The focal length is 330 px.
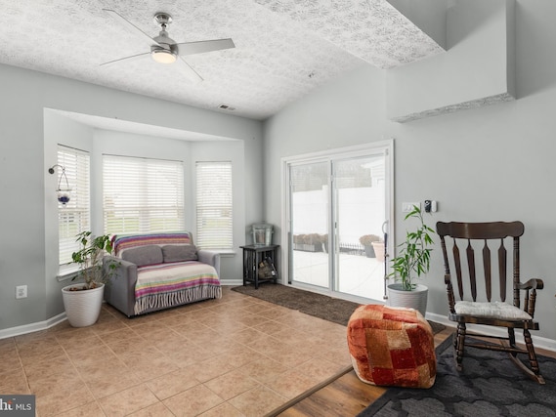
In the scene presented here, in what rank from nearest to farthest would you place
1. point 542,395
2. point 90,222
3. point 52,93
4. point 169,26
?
point 542,395
point 169,26
point 52,93
point 90,222

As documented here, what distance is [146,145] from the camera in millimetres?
4910

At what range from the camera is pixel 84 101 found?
376 cm

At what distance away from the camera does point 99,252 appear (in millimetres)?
4147

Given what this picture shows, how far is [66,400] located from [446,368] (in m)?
2.66

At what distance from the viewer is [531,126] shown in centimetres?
282

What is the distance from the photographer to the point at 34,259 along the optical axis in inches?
134

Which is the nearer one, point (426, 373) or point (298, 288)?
point (426, 373)

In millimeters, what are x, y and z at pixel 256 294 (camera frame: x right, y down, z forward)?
(-303, 1220, 4651)

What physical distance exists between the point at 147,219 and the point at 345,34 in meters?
3.77

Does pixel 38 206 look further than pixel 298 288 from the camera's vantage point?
No

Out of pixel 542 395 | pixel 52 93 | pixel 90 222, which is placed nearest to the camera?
pixel 542 395

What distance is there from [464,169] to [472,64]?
951mm

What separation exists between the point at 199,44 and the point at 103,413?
261cm

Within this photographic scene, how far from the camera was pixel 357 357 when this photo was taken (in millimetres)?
2275

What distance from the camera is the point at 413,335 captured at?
2143mm

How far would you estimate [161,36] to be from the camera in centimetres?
254

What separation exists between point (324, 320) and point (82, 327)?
2575 mm

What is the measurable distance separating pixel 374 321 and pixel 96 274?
3.45 meters

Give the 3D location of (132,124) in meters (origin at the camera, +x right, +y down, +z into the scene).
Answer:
(-1.89, -1.09, 4.26)

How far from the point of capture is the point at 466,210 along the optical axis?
3.21 metres

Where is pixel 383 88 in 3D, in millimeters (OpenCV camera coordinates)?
(1232, -1401, 3815)

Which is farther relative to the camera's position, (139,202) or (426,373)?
(139,202)
